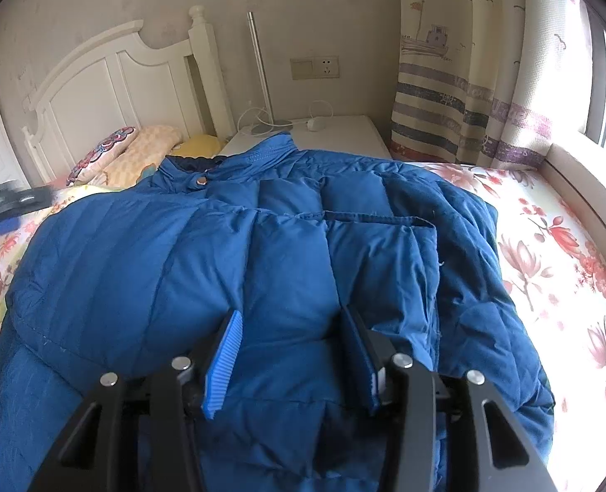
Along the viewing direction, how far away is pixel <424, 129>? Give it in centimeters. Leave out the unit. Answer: 57.7
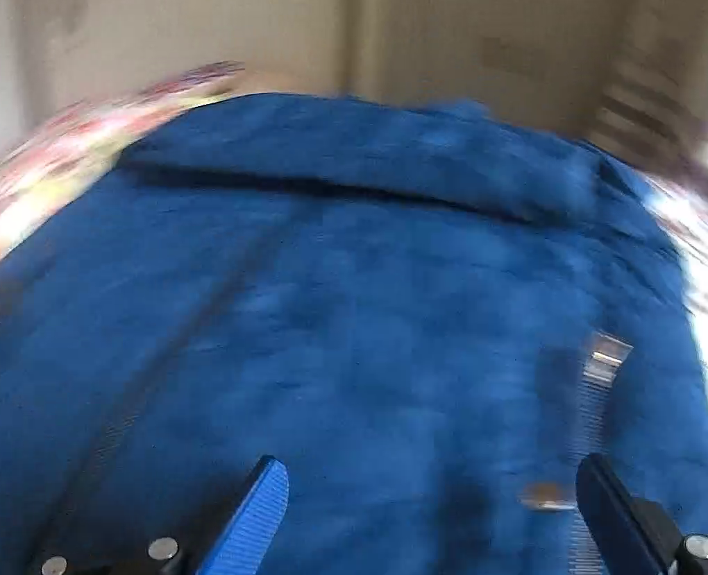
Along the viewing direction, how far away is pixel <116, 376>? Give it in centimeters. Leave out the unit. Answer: 16.7
